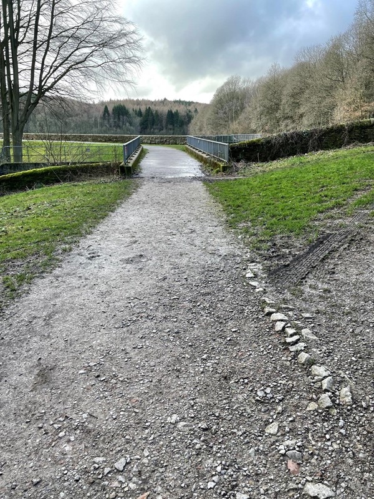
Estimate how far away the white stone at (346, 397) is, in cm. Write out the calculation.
Edge pixels: (346, 387), (346, 405)
Physical span ≈ 13.6 cm
Span in pixels = 405 - 387 = 18 px
Focal length ≈ 330 px
Depth = focal length * physical span / span in pixels = 330 * 13.6 / 18 = 249.3 cm
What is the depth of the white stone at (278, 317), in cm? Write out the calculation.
Edge pixels: (270, 318), (287, 317)
Physical span ≈ 18.7 cm
Span in pixels = sqrt((287 - 270)^2 + (318 - 317)^2) = 17 px
Depth = focal length * physical span / span in pixels = 330 * 18.7 / 17 = 363.0 cm
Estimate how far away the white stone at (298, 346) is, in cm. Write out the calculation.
Edge pixels: (288, 348), (306, 345)
Physical span ≈ 16.3 cm
Span in pixels = sqrt((306 - 288)^2 + (348 - 345)^2) = 18 px
Depth = focal length * physical span / span in pixels = 330 * 16.3 / 18 = 298.8 cm
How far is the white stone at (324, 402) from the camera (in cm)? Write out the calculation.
Edge pixels: (317, 402), (332, 402)
Physical span ≈ 10.9 cm
Span in pixels = 332 - 317 = 15 px
Depth = focal length * physical span / span in pixels = 330 * 10.9 / 15 = 239.8 cm
